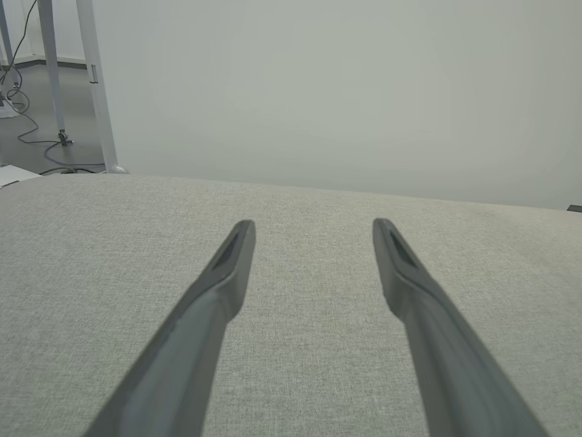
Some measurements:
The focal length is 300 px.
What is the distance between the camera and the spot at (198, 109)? 22.3 inches.
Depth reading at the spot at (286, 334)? 8.6 inches.
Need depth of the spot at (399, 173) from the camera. 24.9 inches.
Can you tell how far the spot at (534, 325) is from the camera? 9.9 inches.
